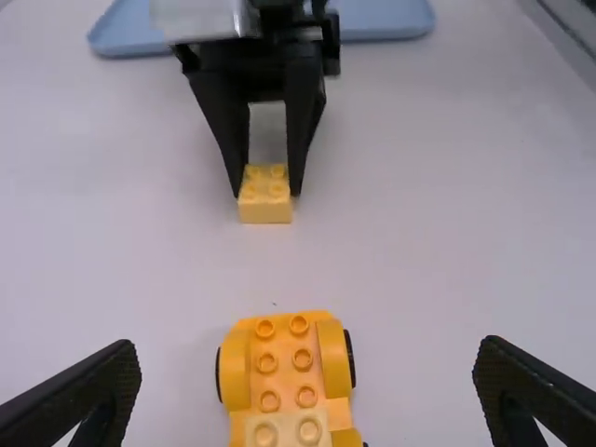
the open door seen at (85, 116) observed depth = not in the image
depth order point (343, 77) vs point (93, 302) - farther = point (343, 77)
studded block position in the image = (264, 208)
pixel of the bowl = no bowl in this image
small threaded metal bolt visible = NO
